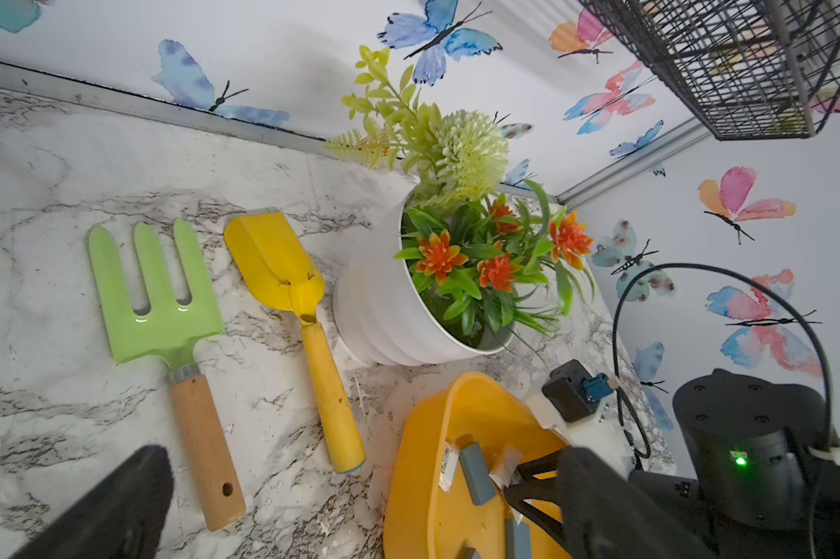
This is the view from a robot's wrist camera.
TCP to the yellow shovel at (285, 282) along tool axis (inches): 7.9
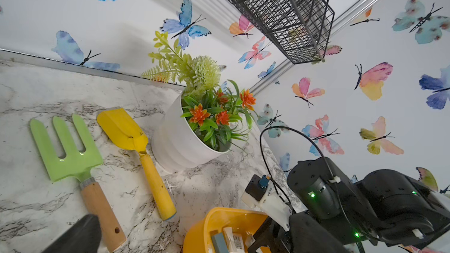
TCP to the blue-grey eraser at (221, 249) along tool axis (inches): 6.1
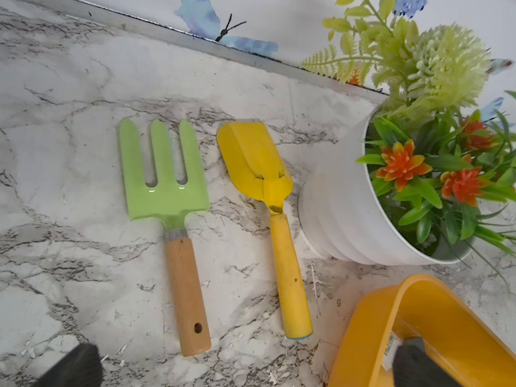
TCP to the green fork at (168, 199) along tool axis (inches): 6.7
